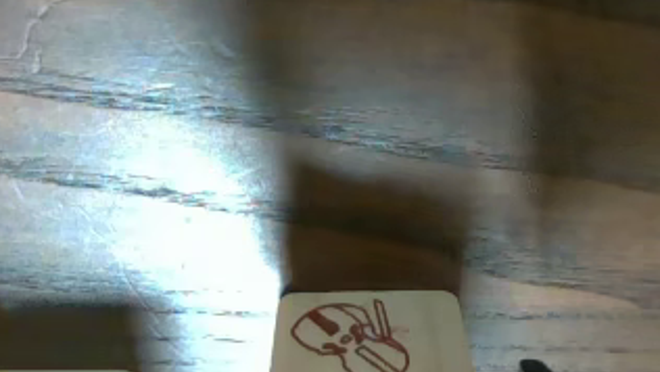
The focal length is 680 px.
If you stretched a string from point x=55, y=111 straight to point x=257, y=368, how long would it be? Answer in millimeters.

55 mm.

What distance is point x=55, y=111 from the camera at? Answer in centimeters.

9.8 cm.

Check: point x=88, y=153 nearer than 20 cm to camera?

Yes.

